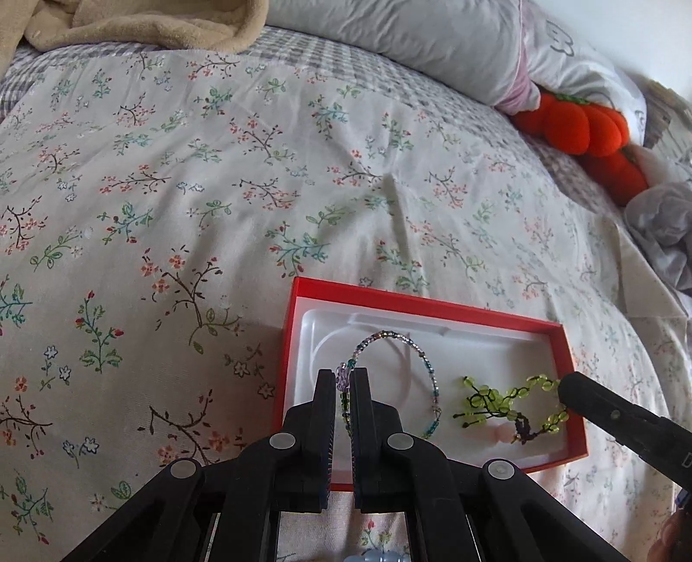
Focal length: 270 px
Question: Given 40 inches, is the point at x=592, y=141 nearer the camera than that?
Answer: Yes.

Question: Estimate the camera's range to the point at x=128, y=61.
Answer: Roughly 9.9 inches.

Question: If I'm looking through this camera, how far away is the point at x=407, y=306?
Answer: Roughly 6.3 inches.

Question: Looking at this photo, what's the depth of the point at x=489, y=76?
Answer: Roughly 18.8 inches.

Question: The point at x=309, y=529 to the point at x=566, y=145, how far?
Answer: Roughly 33.0 inches.

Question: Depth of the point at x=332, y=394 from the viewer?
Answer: Roughly 4.0 inches.

